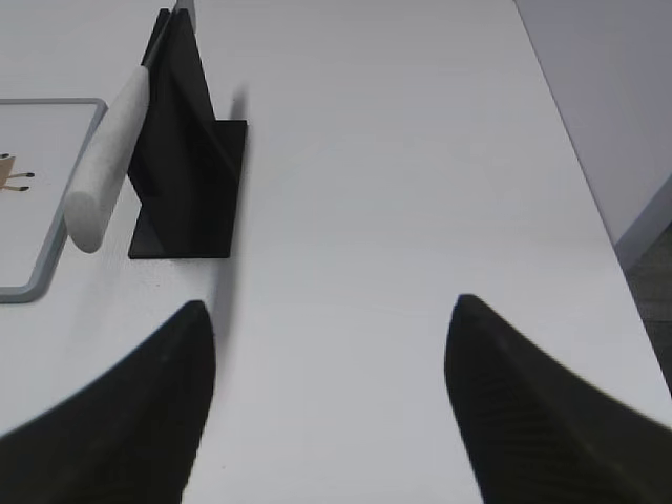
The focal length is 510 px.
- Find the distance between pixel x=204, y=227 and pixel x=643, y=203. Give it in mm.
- The real-world distance between pixel x=204, y=227 and pixel x=643, y=203 is approximately 329 millimetres.
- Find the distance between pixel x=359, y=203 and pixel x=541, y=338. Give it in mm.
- The real-world distance between pixel x=359, y=203 and pixel x=541, y=338 is approximately 172 millimetres.
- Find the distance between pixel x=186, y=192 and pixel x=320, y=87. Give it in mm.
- The real-world distance between pixel x=186, y=192 and pixel x=320, y=87 is approximately 195 millimetres.
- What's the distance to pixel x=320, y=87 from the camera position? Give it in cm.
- Seen from the camera, pixel x=320, y=87 lies at a depth of 51.4 centimetres.
